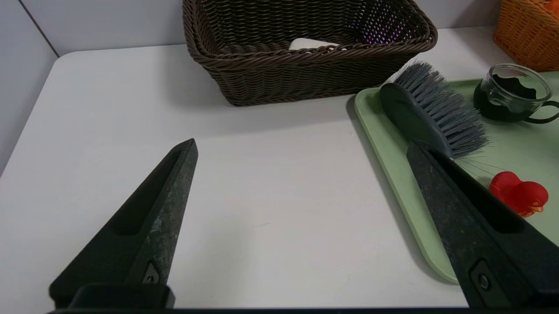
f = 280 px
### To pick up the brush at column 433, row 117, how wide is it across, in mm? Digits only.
82

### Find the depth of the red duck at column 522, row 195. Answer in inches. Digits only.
11.0

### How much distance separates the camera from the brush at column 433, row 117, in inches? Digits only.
12.6

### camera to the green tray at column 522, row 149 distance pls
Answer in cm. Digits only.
35.2

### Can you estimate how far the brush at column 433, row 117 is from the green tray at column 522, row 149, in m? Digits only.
0.139

